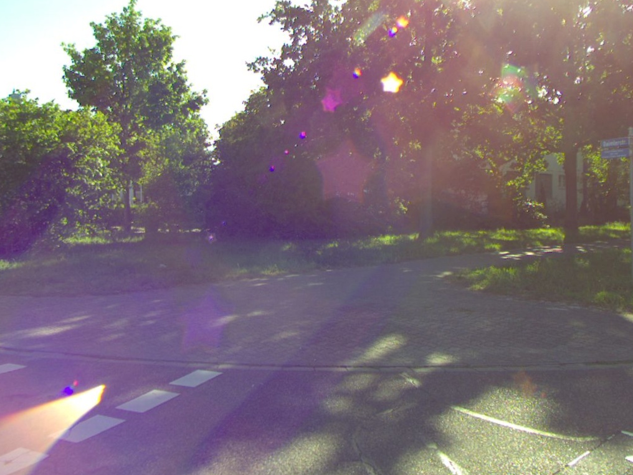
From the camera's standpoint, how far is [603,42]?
80.1 feet

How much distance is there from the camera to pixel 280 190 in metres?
21.0

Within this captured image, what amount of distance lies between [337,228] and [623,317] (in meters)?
15.0

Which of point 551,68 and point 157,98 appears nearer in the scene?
point 551,68

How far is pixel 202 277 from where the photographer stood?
444 inches

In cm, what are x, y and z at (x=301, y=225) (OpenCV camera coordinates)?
(-54, -41, 2126)

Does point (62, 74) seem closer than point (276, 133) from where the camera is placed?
No

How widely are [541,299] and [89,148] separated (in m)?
11.3

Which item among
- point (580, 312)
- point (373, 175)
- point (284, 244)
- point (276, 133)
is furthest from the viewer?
point (373, 175)

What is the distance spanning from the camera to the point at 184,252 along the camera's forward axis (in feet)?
48.1

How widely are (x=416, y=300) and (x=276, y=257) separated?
577 cm

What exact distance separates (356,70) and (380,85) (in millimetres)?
1189

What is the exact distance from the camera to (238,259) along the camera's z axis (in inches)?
539

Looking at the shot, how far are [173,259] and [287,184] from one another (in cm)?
859

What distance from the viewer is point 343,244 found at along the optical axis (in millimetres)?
18239

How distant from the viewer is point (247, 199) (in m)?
20.4

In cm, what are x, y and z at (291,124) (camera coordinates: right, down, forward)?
(-84, -361, 2056)

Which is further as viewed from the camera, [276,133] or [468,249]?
[276,133]

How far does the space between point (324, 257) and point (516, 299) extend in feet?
17.2

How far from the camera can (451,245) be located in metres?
18.7

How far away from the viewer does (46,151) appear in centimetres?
1352

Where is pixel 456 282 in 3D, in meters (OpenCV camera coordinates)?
(2.52, 0.76, 11.79)

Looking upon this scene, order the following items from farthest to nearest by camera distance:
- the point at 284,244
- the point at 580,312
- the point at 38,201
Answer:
the point at 284,244, the point at 38,201, the point at 580,312
